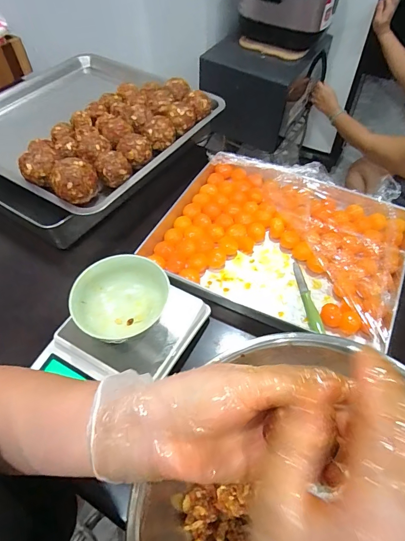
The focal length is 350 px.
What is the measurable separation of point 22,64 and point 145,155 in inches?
26.29

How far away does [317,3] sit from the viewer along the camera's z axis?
1145 mm

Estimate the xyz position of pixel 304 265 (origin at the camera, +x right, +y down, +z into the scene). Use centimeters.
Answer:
(16.4, -0.8, 55.7)

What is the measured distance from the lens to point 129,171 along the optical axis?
553 millimetres

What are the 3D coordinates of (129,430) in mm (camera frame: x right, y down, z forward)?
(-44, 96, 216)

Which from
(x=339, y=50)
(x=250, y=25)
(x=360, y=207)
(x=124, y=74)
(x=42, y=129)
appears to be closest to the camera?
(x=360, y=207)

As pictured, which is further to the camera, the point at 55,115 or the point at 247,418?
the point at 55,115

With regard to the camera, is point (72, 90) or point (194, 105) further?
point (72, 90)

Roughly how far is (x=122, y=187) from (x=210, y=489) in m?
0.415

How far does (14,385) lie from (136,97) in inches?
22.35

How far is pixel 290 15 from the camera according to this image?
1.199 m

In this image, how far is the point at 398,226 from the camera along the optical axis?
1.877ft

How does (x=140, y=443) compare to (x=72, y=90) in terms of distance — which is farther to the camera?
(x=72, y=90)

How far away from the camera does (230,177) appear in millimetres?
669

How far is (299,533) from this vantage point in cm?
15.2

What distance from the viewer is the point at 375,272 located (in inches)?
20.21

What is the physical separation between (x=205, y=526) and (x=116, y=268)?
11.48 inches

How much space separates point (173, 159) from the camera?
0.730 m

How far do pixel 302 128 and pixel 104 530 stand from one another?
1.622 m

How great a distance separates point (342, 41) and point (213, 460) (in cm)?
167.4

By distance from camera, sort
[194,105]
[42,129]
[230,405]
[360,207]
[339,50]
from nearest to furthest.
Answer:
[230,405]
[360,207]
[194,105]
[42,129]
[339,50]

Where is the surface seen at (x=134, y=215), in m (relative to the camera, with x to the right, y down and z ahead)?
(-0.126, -0.102, 0.665)

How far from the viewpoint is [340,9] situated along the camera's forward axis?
133.5 centimetres
